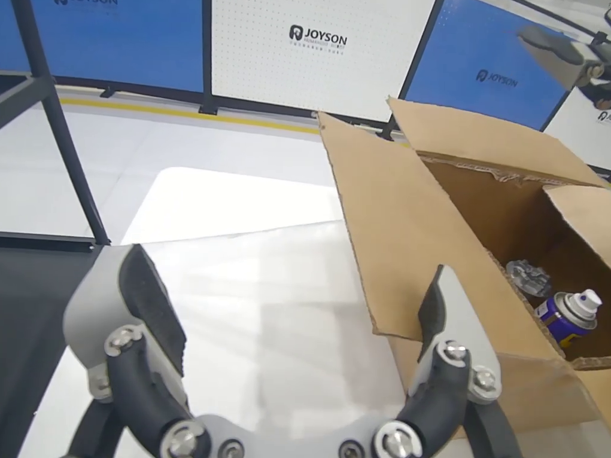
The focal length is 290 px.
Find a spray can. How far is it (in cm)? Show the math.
Pixel: (574, 311)
Opposite edges: (557, 292), (587, 333)
Size in pixels = √((587 - 557)² + (333 - 292)²) = 51 px
Real size ≈ 4.4 cm
Distance = focal length × real size / size in pixels = 290 × 4.4 / 51 = 25.0 cm
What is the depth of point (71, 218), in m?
1.182
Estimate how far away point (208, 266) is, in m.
0.349
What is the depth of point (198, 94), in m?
2.100
